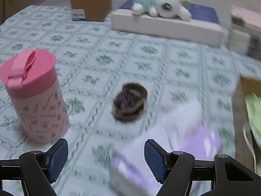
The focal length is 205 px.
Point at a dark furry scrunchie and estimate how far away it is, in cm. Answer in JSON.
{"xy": [130, 101], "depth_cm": 35.8}
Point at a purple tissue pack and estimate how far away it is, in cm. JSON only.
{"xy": [201, 144], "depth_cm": 23.7}
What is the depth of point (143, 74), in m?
0.47
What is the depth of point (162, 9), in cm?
56.7
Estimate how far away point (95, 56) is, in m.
0.54
